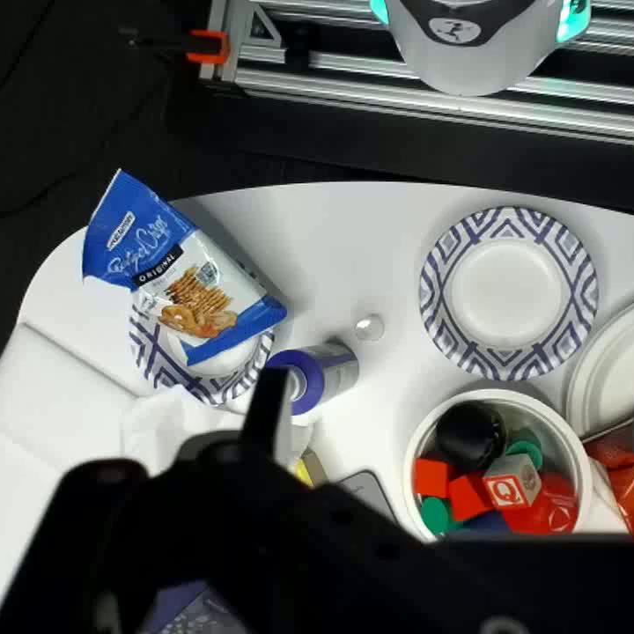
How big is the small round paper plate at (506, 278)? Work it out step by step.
Actual span ≈ 15.2 cm
Edge pixels: (419, 293), (598, 293)
Apparent span = 598 − 419 = 179 px
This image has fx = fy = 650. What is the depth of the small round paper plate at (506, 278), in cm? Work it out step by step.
Depth = focal length × actual span / apparent span = 650 × 15.2 / 179 = 55.2 cm
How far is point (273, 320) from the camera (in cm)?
58.6
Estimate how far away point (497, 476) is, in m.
0.499
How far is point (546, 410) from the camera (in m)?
0.526
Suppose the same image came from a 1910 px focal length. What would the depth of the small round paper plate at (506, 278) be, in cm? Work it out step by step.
Depth = focal length × actual span / apparent span = 1910 × 15.2 / 179 = 162.2 cm
